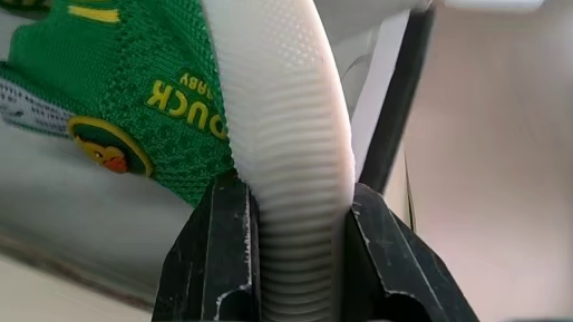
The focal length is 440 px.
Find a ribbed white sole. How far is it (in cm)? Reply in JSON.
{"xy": [289, 181], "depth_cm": 7.7}
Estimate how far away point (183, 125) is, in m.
0.101
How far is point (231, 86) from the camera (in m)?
0.085
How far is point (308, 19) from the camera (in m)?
0.079
